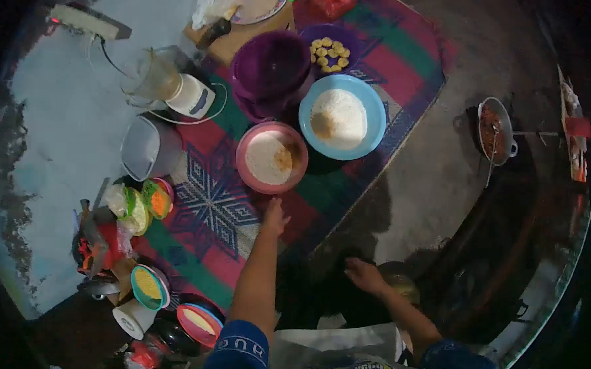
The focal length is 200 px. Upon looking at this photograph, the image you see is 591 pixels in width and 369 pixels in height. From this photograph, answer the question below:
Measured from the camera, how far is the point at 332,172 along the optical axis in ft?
2.383

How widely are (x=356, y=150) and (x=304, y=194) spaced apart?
24.8 cm

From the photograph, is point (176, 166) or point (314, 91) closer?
point (314, 91)

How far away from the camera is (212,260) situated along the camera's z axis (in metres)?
0.825

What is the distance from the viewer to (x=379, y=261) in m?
0.808

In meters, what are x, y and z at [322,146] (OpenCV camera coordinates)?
(0.093, -0.128, 0.680)

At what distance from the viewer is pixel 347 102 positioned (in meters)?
0.667

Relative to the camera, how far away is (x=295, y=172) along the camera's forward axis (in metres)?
0.711

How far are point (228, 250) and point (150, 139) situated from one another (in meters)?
0.561

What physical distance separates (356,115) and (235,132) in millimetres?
471

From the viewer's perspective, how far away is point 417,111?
2.261ft

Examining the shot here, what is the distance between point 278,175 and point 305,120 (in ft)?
0.708

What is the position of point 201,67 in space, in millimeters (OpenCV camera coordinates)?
(-417, -518, 727)

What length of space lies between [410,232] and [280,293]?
2.084 ft

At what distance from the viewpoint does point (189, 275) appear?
851mm

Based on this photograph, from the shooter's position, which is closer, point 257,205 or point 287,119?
point 287,119

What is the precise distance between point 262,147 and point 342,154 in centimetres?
27.9

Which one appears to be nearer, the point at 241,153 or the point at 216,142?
the point at 241,153

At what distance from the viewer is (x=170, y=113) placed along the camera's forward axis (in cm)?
68.5

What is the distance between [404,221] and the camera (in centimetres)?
77.2

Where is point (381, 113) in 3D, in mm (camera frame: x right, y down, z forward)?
(297, -242, 625)
